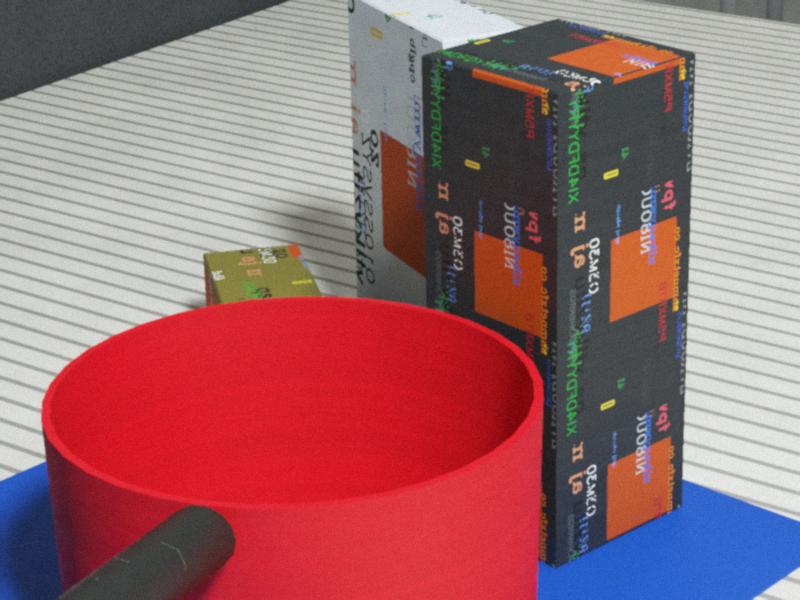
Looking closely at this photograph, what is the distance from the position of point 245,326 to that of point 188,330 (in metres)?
0.022

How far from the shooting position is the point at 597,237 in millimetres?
767

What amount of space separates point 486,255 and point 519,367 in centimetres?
5.2

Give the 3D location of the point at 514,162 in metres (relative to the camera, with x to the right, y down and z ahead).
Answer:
(0.040, -0.049, 0.759)

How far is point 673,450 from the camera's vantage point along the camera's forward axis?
832 millimetres

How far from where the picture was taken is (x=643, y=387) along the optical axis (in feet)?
2.653

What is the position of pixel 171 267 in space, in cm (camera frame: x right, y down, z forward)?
(-11.8, -1.7, 110.4)

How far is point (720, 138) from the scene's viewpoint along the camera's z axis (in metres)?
1.279

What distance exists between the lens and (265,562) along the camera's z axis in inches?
25.94

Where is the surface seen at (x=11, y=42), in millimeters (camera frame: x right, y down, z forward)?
(-252, -167, 1390)

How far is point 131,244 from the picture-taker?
3.728 ft

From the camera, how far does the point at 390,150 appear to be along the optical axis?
0.935 meters

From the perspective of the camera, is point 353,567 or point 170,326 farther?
point 170,326

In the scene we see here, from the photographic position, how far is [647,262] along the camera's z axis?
0.790 m

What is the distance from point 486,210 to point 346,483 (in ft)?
0.418

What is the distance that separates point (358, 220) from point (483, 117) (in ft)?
0.739

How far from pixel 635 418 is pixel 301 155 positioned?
497mm

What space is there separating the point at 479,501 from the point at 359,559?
0.045 m

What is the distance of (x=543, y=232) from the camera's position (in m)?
0.757
